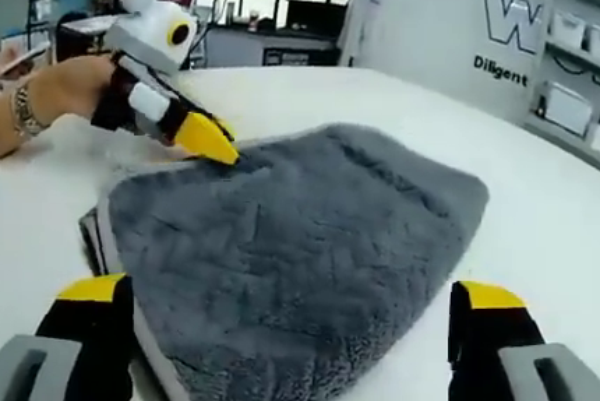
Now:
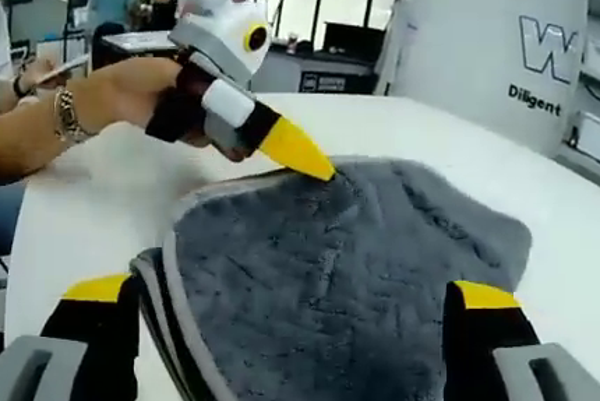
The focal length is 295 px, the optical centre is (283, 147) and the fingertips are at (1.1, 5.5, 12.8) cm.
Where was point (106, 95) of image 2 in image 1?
[55, 91]
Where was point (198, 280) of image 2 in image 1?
[128, 240]
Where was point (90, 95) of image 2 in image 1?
[42, 91]
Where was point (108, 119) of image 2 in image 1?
[58, 112]
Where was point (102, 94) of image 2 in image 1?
[52, 90]
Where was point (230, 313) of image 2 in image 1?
[157, 266]
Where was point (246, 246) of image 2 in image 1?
[172, 209]
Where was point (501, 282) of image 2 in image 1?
[451, 232]
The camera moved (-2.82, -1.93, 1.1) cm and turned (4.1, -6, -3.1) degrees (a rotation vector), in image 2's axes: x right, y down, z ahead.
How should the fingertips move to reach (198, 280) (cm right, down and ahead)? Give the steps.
Match in image 1: (128, 240)
Lens distortion: too large to triangulate
Estimated depth: about 15.2 cm
Right of the camera: about -4.9 cm
Down from the camera: about 7.6 cm
Offset = (right, down, depth) - fingertips = (-4.9, 7.6, 15.2) - (1.1, 5.5, 12.8) = (-6.0, 2.1, 2.4) cm
Would closing now pinch that exact spot? no
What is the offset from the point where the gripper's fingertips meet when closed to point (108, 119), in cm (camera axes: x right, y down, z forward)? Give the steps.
Match in image 1: (58, 112)
Lens distortion: too large to triangulate
Estimated depth: about 24.5 cm
Right of the camera: about -16.8 cm
Down from the camera: about -2.7 cm
Offset = (right, down, depth) - fingertips = (-16.8, -2.7, 24.5) - (1.1, 5.5, 12.8) = (-17.9, -8.2, 11.7) cm
Would closing now pinch that exact spot? no
